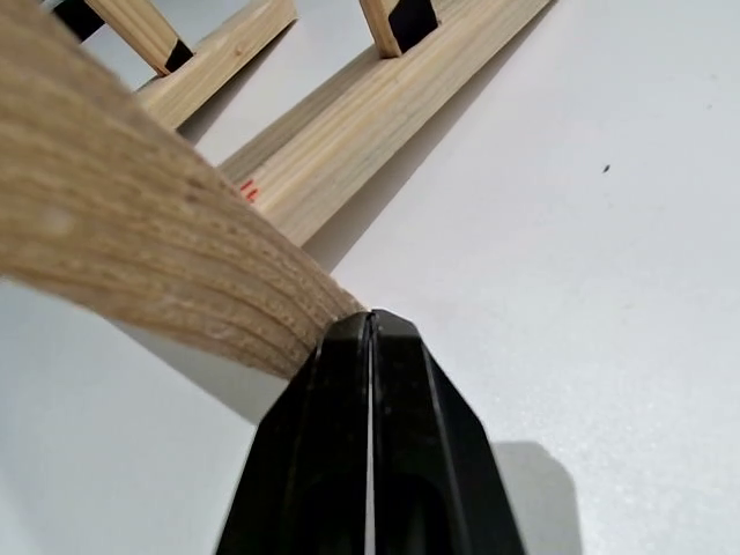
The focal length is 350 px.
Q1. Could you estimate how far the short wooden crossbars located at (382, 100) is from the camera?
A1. 12.2 cm

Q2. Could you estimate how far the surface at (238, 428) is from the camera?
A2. 11.1 cm

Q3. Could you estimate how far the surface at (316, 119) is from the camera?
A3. 12.5 cm

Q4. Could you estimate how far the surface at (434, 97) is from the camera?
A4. 13.4 cm

